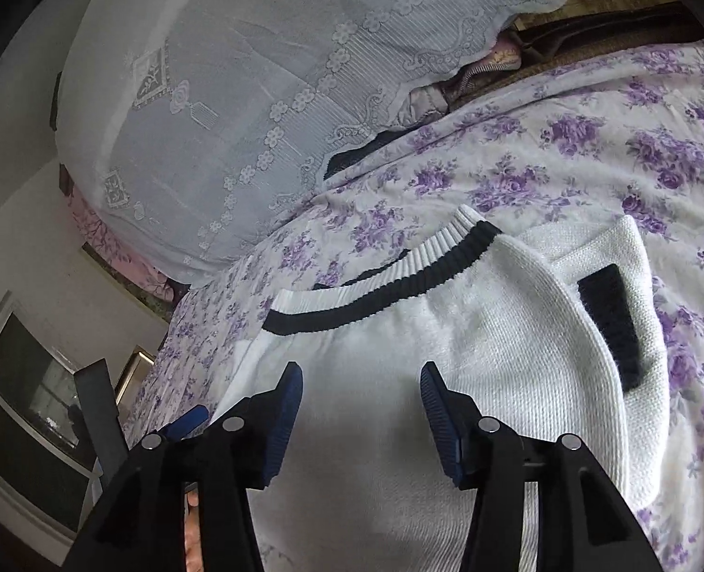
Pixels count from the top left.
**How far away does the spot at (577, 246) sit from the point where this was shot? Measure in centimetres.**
13.4

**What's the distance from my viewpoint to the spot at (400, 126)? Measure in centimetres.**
47.3

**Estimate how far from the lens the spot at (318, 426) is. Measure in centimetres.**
17.8

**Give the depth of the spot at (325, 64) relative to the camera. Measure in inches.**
16.4

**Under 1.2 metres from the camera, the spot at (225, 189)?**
yes

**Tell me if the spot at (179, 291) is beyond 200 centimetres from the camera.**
no

